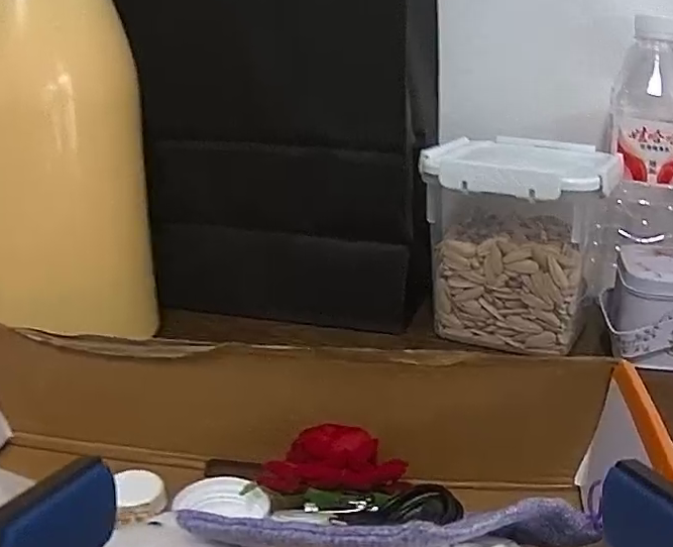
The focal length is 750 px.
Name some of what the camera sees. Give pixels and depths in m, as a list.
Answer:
- box (291,398): 0.342 m
- purple knitted cloth (391,534): 0.202 m

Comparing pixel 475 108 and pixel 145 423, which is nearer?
pixel 145 423

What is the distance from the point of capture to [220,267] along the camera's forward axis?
1.819 feet

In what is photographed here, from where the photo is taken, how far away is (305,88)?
499mm

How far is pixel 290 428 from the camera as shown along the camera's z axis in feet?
1.143

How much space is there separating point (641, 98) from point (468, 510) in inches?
13.15

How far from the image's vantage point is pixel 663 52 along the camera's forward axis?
0.496m

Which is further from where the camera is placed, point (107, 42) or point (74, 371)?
point (107, 42)

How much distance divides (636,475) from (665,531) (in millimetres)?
17

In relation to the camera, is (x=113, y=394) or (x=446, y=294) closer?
(x=113, y=394)

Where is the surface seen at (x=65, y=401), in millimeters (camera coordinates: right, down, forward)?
(-139, 65, 363)

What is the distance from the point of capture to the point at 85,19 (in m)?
0.423

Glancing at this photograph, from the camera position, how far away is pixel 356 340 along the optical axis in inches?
20.44

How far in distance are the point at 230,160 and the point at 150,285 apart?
0.106 m

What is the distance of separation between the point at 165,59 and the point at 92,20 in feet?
0.351

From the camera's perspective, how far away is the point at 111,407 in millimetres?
360

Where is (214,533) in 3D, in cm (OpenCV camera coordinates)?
(-3.8, 7.9, 21.9)

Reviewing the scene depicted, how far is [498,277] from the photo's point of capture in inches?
18.67
